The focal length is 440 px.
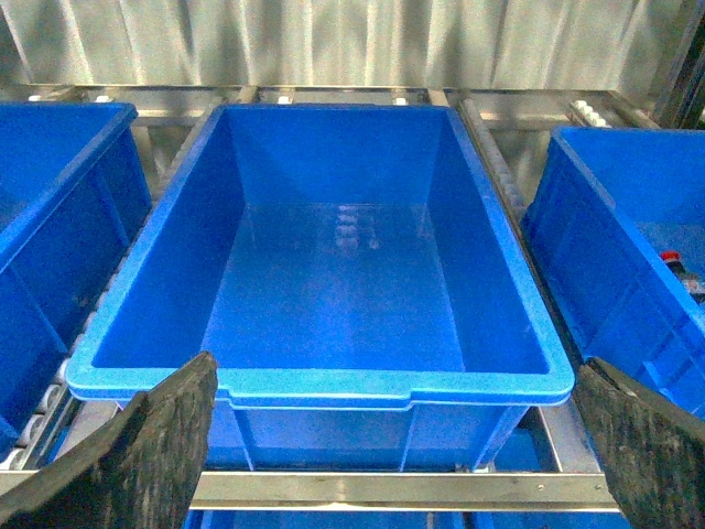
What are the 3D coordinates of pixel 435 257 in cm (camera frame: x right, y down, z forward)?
(12.2, -2.0, 63.8)

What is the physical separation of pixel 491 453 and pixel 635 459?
32.5 cm

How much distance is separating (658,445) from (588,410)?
0.022 m

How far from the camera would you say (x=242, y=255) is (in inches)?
25.46

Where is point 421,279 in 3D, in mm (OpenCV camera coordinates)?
(96, 12, 605)

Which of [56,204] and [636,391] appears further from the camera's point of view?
[56,204]

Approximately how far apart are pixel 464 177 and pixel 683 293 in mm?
253

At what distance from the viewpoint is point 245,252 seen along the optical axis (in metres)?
0.652

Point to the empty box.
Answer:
[321, 380]

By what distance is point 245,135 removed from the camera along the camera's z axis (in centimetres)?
66.2

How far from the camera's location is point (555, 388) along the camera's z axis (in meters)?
0.276

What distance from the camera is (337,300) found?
0.573 metres

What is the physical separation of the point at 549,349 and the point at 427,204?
45.4 centimetres

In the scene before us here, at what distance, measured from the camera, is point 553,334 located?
0.314 metres

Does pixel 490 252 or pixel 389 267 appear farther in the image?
pixel 389 267

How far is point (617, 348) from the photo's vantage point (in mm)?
434

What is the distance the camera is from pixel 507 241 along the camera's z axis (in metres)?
0.393
